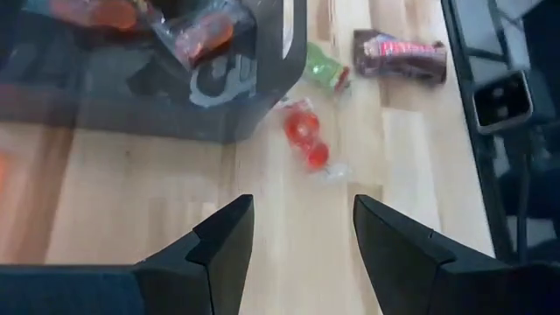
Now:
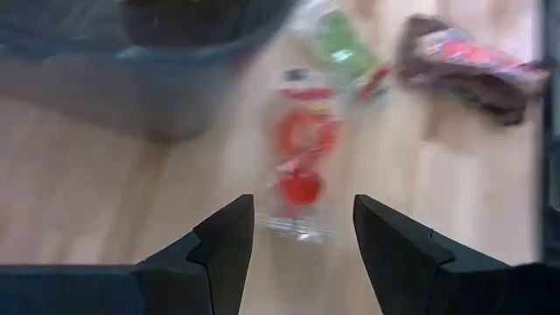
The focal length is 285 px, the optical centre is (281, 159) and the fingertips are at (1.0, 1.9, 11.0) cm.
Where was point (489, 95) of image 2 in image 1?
[416, 69]
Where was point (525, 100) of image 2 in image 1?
[439, 66]
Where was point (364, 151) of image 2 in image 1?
[346, 124]
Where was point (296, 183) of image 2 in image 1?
[309, 153]
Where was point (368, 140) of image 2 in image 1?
[347, 116]
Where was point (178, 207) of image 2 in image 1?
[249, 178]
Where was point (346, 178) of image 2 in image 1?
[340, 143]
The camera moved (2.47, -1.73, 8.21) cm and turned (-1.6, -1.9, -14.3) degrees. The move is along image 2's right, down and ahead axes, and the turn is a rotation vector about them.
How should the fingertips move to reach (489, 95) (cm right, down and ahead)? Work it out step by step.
Same point in image 1: (416, 69)
Lens distortion: small
Without the rotation = (416, 69) rotated by (1.6, 1.9, 14.3) degrees = (448, 97)
Parallax in x = 448 − 489 = -41 px
Pixels from centre = 448 − 281 = 167 px
Depth = (focal length × move right − pixels from centre × move ahead) ÷ parallax = (285 × 2.47 − 167 × 8.21) ÷ (-41) = (703.95 − 1371.07) ÷ (-41) = -667.12 ÷ (-41) = 16.3 cm
Right of the camera ≈ 12.1 cm
Down from the camera ≈ -3.7 cm
Offset = (right, down, depth) − fingertips = (12.1, -3.7, 16.3) − (1.0, 1.9, 11.0) = (11.1, -5.6, 5.3) cm
Between the fingers? no
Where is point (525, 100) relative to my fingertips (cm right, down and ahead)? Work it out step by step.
Same point in image 1: (439, 66)
Lens distortion: small
Without the rotation = (439, 66) rotated by (1.6, 1.9, 14.3) degrees = (473, 100)
Parallax in x = 473 − 525 = -52 px
Pixels from centre = 473 − 281 = 192 px
Depth = (focal length × move right − pixels from centre × move ahead) ÷ parallax = (285 × 2.47 − 192 × 8.21) ÷ (-52) = (703.95 − 1576.32) ÷ (-52) = -872.37 ÷ (-52) = 16.8 cm
Right of the camera ≈ 14.6 cm
Down from the camera ≈ -3.6 cm
Offset = (right, down, depth) − fingertips = (14.6, -3.6, 16.8) − (1.0, 1.9, 11.0) = (13.6, -5.5, 5.8) cm
Between the fingers? no
